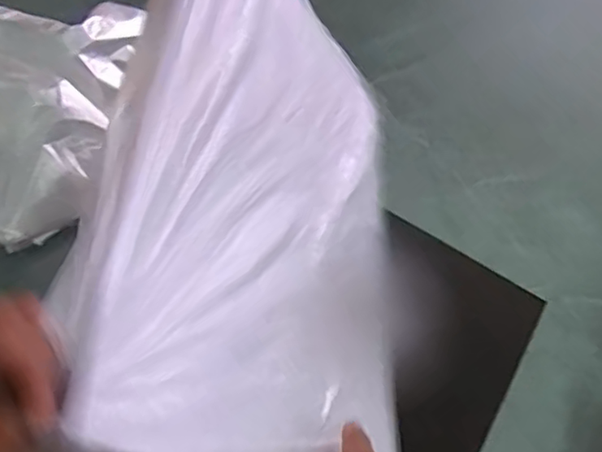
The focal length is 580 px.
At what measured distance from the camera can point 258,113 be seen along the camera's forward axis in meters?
0.381

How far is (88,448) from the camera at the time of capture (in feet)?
0.679

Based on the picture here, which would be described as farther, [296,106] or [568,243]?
[568,243]

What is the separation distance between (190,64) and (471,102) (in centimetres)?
41.1

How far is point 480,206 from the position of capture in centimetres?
57.0

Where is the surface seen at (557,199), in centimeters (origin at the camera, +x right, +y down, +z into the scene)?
(25.6, -2.7, 58.7)

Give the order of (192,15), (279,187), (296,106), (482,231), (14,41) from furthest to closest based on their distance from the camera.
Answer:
(482,231), (14,41), (296,106), (279,187), (192,15)

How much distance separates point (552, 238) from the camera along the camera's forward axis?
561 mm

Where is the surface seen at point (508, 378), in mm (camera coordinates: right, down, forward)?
(166, 122, 478)

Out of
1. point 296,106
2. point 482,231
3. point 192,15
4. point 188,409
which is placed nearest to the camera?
point 188,409

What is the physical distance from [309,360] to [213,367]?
92 millimetres

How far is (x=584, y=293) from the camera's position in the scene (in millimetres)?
532

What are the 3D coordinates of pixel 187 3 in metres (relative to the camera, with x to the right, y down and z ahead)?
(-0.067, -0.131, 0.336)

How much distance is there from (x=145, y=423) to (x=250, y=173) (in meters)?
0.169

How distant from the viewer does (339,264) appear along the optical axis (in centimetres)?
41.4

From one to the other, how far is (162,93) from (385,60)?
0.402 metres

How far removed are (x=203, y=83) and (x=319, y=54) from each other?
194mm

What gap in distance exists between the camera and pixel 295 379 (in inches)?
12.85

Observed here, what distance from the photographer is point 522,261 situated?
21.42 inches

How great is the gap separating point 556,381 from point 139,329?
1.241 feet

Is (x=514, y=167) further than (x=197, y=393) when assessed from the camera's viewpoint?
Yes

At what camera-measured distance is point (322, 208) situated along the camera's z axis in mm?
419

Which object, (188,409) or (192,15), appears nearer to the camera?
(188,409)
